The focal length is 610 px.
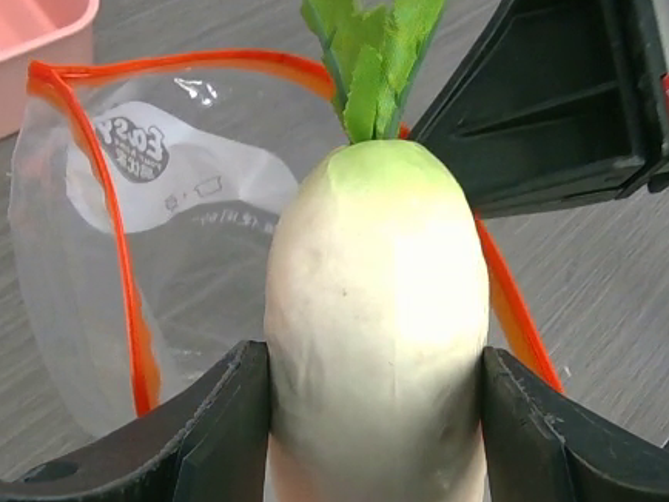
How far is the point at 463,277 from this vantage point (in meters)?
0.131

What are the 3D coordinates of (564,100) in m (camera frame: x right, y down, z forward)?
(0.065, -0.042, 0.167)

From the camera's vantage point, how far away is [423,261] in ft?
0.418

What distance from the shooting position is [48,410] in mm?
353

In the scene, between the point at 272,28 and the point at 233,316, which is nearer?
the point at 233,316

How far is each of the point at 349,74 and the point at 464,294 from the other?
6.3 cm

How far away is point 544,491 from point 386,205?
0.222ft

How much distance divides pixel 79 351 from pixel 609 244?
41.2cm

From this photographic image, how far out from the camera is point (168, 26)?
1.532 ft

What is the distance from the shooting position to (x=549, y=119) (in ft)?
0.569

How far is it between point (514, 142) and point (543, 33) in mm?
33

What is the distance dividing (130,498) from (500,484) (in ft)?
0.273

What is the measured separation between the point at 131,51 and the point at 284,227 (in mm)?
362

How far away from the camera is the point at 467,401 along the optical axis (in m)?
0.132

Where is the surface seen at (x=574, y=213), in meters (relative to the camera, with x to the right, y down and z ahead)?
(0.204, -0.032, 0.501)

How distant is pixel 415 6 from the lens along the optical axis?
0.146m

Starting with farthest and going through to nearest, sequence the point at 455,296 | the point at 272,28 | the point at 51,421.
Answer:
the point at 272,28
the point at 51,421
the point at 455,296

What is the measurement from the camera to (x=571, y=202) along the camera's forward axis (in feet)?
0.632

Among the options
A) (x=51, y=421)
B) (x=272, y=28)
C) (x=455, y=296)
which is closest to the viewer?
(x=455, y=296)

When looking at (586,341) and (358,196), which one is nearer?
(358,196)

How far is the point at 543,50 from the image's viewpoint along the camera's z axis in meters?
0.176

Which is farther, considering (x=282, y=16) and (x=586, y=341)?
(x=282, y=16)

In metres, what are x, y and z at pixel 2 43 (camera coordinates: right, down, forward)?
(-0.218, -0.136, 0.425)
